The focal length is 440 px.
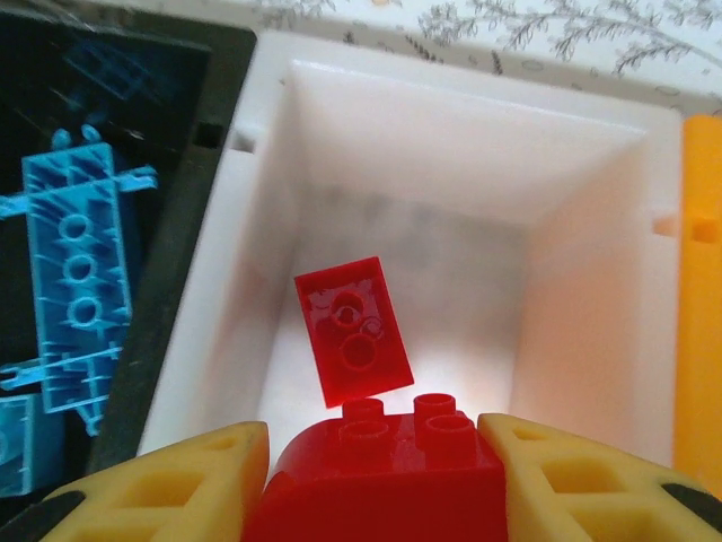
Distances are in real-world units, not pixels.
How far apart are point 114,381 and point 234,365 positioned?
0.031m

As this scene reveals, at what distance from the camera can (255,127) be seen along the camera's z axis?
0.378 feet

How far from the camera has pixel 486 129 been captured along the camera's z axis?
0.133 meters

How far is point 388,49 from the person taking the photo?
0.701 feet

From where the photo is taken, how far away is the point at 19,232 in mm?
181

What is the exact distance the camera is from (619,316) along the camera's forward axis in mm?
117

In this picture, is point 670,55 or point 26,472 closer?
point 26,472

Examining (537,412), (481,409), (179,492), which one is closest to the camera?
(179,492)

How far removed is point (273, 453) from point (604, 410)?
0.385 feet

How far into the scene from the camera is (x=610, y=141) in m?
0.127

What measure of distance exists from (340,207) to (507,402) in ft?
0.353

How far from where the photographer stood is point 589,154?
0.439ft

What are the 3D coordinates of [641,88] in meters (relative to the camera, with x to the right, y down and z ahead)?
(0.136, -0.090, 0.214)

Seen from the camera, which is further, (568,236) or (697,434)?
(568,236)

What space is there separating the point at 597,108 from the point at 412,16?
0.133 metres

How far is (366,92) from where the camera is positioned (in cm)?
12.6

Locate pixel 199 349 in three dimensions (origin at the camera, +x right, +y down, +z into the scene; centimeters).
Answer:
(-3.8, 1.8, 10.2)

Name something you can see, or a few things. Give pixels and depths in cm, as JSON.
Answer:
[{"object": "white bin", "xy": [587, 260], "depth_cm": 13.9}]
